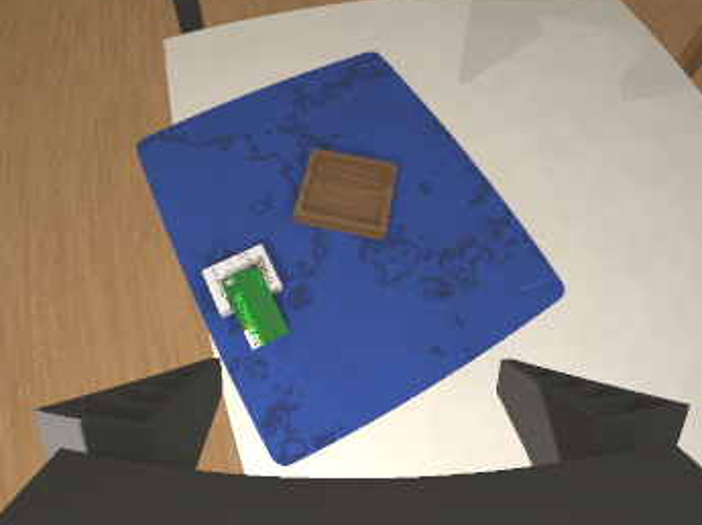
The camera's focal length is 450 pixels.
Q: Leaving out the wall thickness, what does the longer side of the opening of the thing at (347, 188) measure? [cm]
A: 8.6
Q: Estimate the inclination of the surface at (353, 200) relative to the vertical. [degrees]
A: 90
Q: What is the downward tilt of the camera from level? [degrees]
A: 66
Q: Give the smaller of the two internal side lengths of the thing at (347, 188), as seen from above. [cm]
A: 7.7
